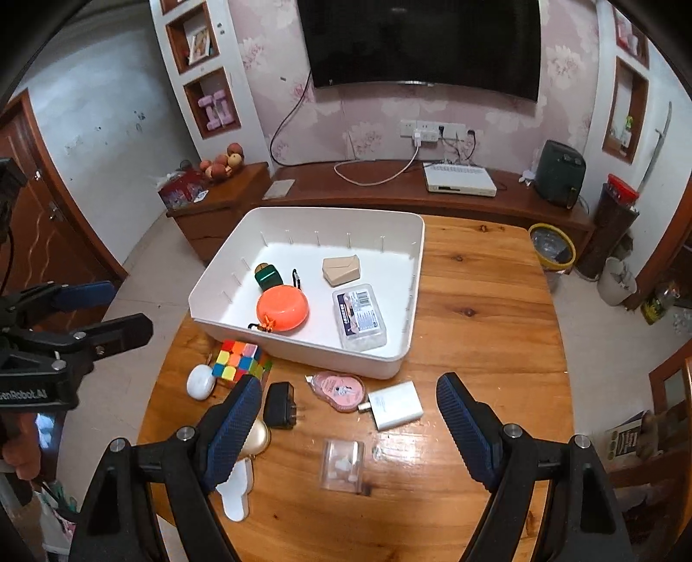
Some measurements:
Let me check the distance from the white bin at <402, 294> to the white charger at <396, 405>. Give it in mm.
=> Estimated: 177 mm.
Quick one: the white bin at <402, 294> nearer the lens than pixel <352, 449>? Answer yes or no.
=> no
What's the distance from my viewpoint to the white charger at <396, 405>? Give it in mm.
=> It's roughly 285 mm from the lens.
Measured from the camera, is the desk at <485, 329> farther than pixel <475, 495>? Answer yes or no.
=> yes
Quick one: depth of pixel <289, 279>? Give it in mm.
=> Pixel <289, 279> sits about 447 mm away.
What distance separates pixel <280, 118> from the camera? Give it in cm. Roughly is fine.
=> Somewhere near 113 cm.
